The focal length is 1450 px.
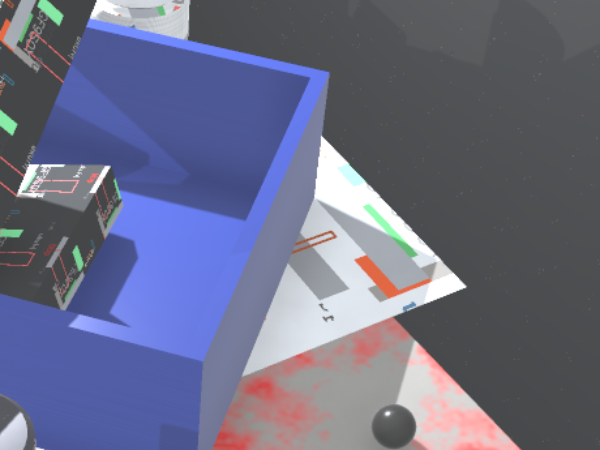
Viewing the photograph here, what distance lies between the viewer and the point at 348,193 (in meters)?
1.133

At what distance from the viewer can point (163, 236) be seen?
42.25 inches

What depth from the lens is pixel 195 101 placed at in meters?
1.080

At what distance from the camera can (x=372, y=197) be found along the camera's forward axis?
44.56 inches

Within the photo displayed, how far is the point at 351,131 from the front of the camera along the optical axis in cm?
169.5

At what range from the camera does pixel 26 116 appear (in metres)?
0.854

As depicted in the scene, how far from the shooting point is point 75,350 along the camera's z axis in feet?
2.784

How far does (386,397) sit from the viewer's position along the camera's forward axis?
3.210 ft
